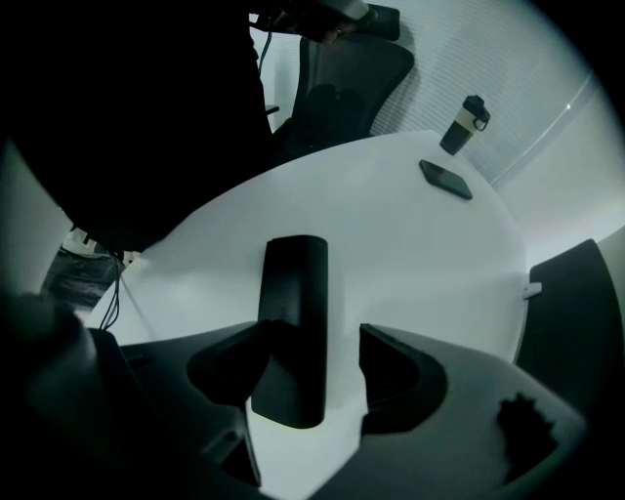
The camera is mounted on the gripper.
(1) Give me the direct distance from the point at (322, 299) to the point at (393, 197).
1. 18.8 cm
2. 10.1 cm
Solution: 1.
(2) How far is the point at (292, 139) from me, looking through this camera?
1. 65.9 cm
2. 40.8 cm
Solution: 1.
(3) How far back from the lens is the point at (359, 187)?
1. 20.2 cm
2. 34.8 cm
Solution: 1.
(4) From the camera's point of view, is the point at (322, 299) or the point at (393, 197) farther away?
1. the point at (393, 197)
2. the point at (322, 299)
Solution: 1.
